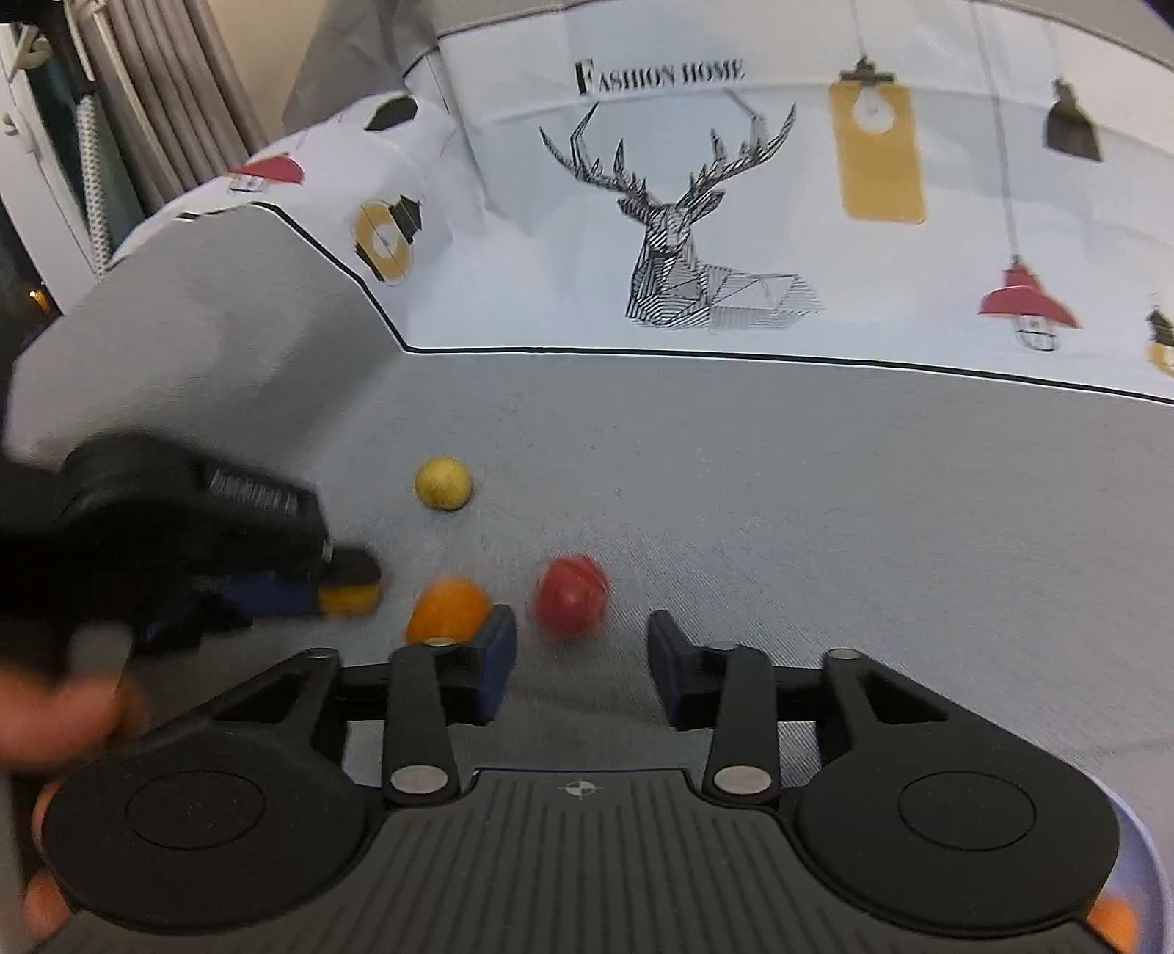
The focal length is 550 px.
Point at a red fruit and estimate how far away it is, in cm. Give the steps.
Pixel: (571, 594)
Edge pixels: (569, 555), (569, 641)
Apparent size = 641 − 555 = 86 px
Actual size ≈ 3.1 cm
Depth = focal length × actual size / apparent size = 550 × 3.1 / 86 = 19.8 cm
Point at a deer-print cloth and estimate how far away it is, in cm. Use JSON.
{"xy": [734, 220], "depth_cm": 33.4}
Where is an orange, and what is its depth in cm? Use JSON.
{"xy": [447, 608], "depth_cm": 19.6}
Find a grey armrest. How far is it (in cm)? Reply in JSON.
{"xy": [206, 307], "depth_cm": 23.4}
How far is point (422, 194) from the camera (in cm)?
36.3
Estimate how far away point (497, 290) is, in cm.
38.3
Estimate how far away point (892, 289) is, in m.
0.291
